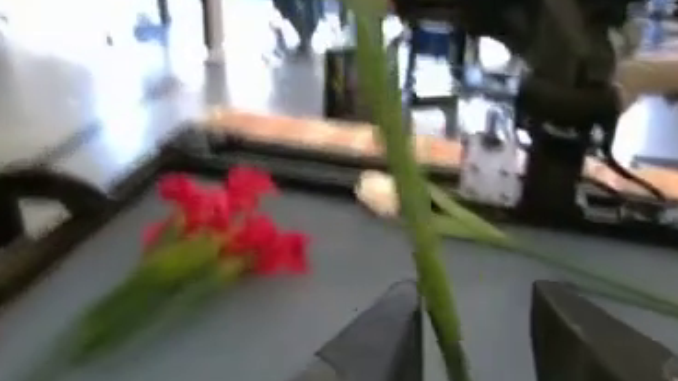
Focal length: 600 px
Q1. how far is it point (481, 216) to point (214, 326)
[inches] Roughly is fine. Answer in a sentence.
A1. The segment joining point (481, 216) and point (214, 326) has a length of 10 in.

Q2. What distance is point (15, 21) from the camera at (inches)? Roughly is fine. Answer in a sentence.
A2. From the look of it, point (15, 21) is 158 in from the camera.

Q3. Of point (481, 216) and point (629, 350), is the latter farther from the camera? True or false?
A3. False

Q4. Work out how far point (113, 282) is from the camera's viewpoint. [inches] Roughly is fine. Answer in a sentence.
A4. In this image, the depth of point (113, 282) is roughly 18 in.

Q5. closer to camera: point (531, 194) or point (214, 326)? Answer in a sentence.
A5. Of point (531, 194) and point (214, 326), the shallower in depth is point (214, 326).

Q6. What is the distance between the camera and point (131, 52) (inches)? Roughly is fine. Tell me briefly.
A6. The distance between the lens and point (131, 52) is 155 in.

